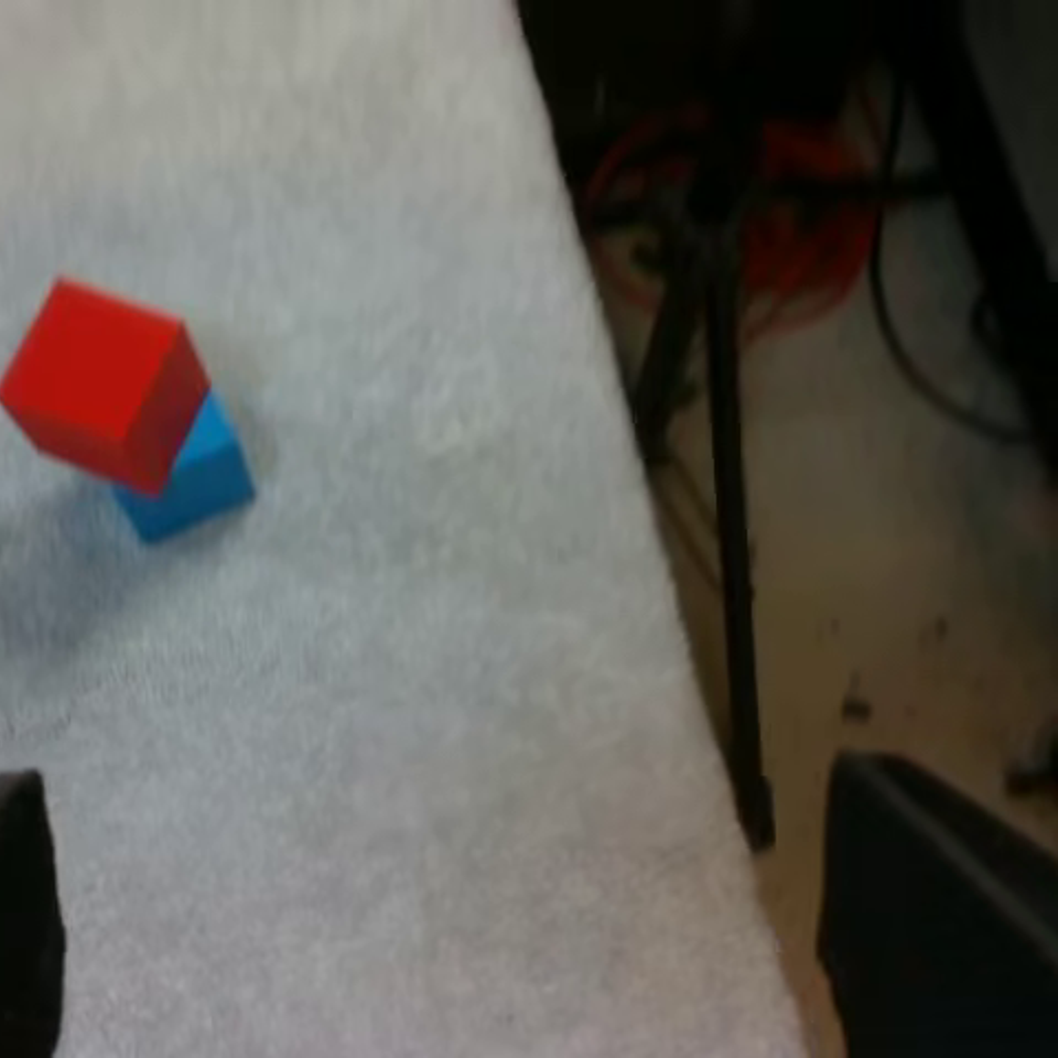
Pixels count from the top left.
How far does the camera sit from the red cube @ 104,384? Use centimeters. 36.4
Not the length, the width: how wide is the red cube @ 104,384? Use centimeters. 5.3
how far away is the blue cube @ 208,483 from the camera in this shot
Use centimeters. 41.6
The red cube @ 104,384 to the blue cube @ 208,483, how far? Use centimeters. 6.1
